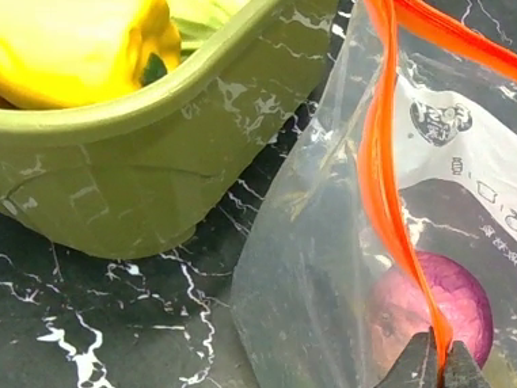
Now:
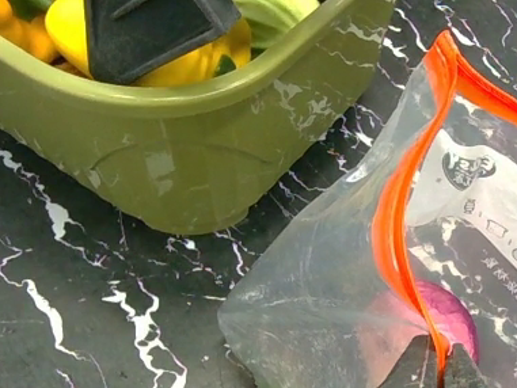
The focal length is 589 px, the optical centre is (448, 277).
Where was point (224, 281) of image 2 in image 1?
[175, 307]
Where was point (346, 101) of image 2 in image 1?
[296, 97]
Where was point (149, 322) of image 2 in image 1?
[93, 360]
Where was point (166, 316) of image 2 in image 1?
[111, 352]
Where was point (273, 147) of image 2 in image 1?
[218, 155]
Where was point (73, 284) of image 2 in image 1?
[3, 324]
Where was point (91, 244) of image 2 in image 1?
[20, 278]
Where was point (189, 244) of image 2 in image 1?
[132, 270]
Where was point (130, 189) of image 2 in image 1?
[54, 218]
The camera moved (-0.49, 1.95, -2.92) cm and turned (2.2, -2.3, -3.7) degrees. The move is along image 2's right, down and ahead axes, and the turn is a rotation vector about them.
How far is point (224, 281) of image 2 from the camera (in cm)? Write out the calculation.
Match in image 1: (175, 307)
Lens distortion: small
With the camera's turn undone = (175, 307) rotated by (-2.2, 2.3, 3.7) degrees = (201, 312)
Parallax in y = 312 - 281 = 31 px
Pixels from centre = 312 - 277 = 35 px
Depth = (focal length * move down - pixels from centre * move ahead) / parallax = (589 * 1.95 - 35 * (-2.92)) / 31 = (1148.55 - (-102.2)) / 31 = 1250.75 / 31 = 40.3 cm
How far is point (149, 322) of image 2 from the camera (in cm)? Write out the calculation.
Match in image 1: (93, 360)
Lens distortion: small
With the camera's turn undone = (93, 360) rotated by (-2.2, 2.3, 3.7) degrees = (117, 359)
Parallax in y = 359 - 322 = 37 px
Pixels from centre = 359 - 277 = 82 px
Depth = (focal length * move down - pixels from centre * move ahead) / parallax = (589 * 1.95 - 82 * (-2.92)) / 37 = (1148.55 - (-239.44)) / 37 = 1387.99 / 37 = 37.5 cm
